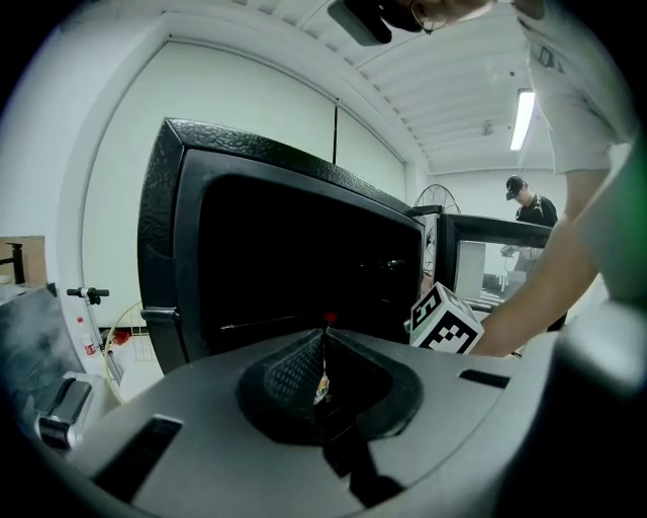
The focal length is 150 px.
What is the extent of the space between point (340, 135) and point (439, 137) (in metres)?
1.79

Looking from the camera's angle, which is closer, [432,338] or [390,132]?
[432,338]

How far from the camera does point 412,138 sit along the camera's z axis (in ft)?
6.11

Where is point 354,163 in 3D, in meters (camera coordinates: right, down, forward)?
(0.318, -1.020, 1.462)

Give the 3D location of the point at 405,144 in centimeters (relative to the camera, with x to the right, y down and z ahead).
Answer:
(119.7, -169.0, 178.0)

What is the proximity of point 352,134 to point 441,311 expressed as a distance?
1925mm

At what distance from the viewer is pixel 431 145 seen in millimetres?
1891

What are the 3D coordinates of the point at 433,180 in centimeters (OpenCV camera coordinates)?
(226.7, -163.4, 259.0)

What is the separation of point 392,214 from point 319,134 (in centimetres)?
145.1

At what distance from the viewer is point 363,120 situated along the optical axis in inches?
55.46

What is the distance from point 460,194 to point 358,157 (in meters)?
2.41

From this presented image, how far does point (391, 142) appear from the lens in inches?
68.14

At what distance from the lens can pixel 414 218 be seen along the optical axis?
22.8cm

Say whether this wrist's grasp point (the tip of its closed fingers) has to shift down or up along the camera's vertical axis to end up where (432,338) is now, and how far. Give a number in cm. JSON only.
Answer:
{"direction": "down", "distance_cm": 3.3}

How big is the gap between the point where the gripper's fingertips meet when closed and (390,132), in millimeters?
2358

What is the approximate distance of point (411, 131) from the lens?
67.09 inches

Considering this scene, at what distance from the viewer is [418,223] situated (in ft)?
0.78

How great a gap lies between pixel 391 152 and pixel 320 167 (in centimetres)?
258.1

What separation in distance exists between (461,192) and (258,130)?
136.09 inches

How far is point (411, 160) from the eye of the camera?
207.9 cm

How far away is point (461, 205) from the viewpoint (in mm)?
2284
